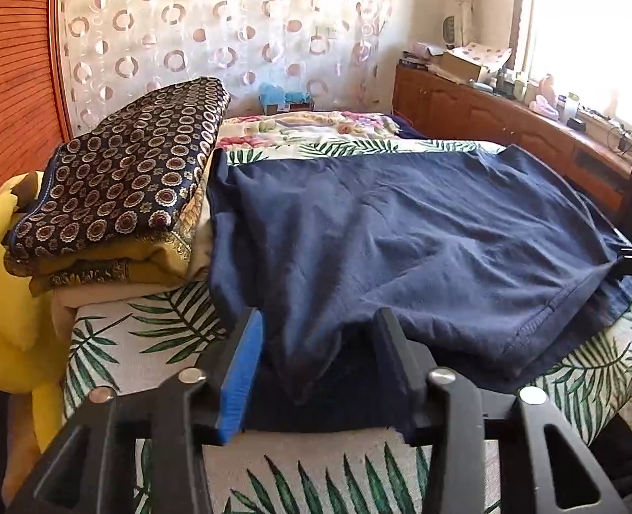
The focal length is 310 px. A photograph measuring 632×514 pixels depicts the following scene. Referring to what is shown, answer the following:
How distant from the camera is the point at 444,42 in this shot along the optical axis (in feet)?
6.050

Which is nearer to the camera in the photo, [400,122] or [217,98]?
[217,98]

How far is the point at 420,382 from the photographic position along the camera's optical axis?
0.075 metres

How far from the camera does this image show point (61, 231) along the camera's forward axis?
0.154m

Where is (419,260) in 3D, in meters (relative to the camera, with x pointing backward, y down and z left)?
(-0.211, 0.003, -0.072)

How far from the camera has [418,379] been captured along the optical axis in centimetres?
7.6

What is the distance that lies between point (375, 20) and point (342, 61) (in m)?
0.393

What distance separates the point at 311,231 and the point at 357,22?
2106mm

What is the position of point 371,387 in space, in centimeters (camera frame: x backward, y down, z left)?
(-14.9, 6.6, -2.8)

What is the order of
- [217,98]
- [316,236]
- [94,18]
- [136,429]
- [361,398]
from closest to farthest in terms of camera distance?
[136,429] → [361,398] → [316,236] → [217,98] → [94,18]

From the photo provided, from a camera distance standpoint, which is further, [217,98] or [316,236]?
[217,98]

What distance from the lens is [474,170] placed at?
1.234ft

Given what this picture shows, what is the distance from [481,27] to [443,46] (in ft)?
1.246

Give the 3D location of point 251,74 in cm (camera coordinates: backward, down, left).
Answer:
(-171.9, -114.0, 40.8)

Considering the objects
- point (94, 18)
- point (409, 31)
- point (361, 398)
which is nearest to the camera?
point (361, 398)

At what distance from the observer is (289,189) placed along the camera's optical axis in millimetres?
287

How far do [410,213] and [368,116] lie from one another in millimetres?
1317

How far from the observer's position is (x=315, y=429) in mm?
141

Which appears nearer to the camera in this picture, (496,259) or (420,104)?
(496,259)

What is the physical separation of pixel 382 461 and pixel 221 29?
205.1cm

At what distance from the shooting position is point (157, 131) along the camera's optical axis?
0.232 meters

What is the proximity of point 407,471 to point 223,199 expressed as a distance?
0.249 m

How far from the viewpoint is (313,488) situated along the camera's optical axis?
0.119m
